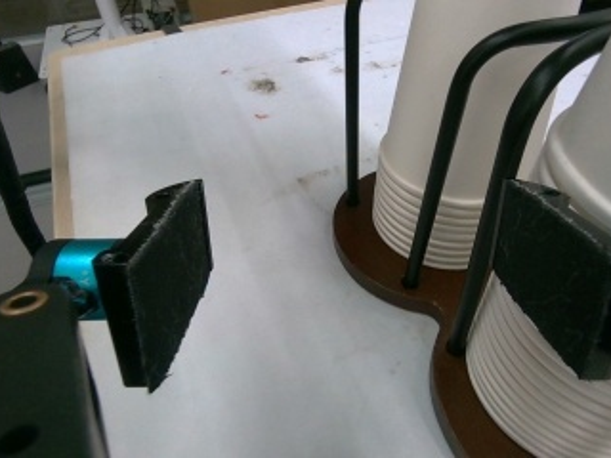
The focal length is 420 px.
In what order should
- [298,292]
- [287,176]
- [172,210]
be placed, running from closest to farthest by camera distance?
[172,210], [298,292], [287,176]

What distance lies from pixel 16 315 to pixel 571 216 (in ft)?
0.326

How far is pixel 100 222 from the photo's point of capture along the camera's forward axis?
10.04 inches

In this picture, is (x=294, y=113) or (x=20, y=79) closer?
(x=294, y=113)

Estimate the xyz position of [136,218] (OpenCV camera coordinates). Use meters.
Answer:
(-0.102, -0.006, 0.254)

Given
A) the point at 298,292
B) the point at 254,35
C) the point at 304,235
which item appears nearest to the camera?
the point at 298,292

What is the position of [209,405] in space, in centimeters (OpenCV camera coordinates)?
(-3.9, 7.2, 16.9)

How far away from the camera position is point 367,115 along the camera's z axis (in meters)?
0.327

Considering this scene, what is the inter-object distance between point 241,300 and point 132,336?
0.129 meters

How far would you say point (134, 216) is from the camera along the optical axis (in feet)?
0.839

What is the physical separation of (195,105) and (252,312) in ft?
0.719

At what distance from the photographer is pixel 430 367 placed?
0.560 ft

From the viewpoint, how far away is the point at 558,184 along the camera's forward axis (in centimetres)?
9.0

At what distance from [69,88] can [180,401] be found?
13.57 inches

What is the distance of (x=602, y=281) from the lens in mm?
68

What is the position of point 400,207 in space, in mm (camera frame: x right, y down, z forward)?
(44, -10, 192)

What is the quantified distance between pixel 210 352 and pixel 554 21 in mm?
175

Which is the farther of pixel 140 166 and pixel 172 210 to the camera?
pixel 140 166

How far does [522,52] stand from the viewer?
0.135 meters

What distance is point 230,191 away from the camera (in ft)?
0.874

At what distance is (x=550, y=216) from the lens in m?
0.083

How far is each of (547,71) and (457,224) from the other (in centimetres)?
9.2

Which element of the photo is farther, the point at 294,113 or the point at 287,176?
the point at 294,113
